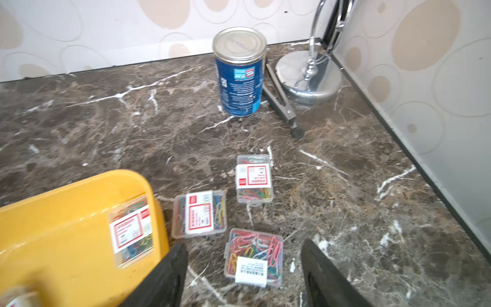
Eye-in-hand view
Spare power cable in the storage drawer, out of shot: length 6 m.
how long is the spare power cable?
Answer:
The spare power cable is 6 m long.
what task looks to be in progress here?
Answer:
Probably moving small boxes into or out of the tray
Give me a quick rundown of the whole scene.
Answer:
A dark marbled counter has small clear boxes with white and red labels on it, and a yellow tray at the left holds another one. A blue-labelled can and a shiny metal stand are at the back, near walls with a circle pattern. Dark gripper fingers show at the bottom edge.
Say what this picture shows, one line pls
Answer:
A gripper's view of a dark marbled countertop with small labelled clear boxes, a yellow tray, a blue-labelled can and a shiny metal stand.
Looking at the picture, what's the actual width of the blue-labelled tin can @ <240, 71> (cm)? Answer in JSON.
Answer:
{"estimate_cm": 7.4}
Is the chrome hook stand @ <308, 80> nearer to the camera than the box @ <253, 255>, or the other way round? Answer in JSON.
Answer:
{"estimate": "box"}
